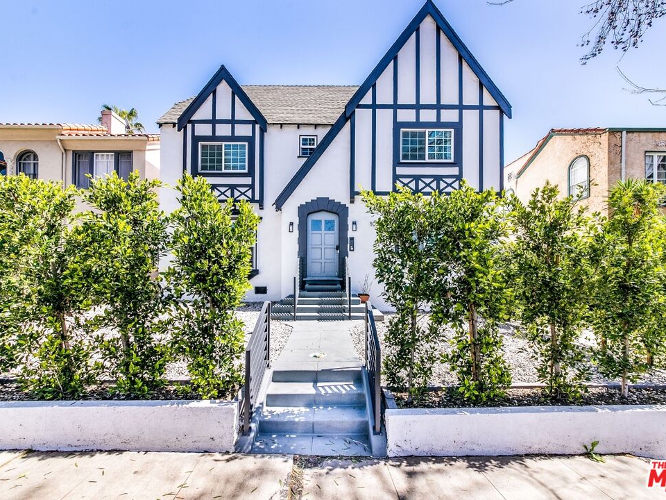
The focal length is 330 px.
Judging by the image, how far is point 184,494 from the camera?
309cm

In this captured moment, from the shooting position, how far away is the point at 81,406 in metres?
3.80

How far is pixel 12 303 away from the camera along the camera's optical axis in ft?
13.8

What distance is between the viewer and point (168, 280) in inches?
164

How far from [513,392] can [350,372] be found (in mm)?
2308

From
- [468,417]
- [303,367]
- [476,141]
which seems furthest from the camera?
[476,141]

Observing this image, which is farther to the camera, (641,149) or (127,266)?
(641,149)

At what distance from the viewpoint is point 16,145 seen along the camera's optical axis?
41.9 feet

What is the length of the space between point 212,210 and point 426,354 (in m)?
3.35

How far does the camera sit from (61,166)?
1277cm

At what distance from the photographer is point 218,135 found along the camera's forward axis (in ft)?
38.5

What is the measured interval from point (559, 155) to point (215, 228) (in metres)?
16.4

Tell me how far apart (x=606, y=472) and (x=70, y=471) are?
560 centimetres

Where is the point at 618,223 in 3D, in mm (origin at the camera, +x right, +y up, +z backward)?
(3609, 338, -4290)

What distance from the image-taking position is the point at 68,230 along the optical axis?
455 cm

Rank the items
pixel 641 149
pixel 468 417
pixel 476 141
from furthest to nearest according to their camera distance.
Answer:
pixel 641 149 > pixel 476 141 > pixel 468 417

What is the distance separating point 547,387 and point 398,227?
2.78 metres

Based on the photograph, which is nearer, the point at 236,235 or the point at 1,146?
the point at 236,235

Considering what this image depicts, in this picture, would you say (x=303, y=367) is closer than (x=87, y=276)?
No

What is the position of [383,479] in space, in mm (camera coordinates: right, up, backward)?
(505, -2311, -3378)

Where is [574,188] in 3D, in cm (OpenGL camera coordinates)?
(1069, 273, -1502)

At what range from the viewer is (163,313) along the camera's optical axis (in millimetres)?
4243

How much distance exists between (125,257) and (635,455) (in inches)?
253
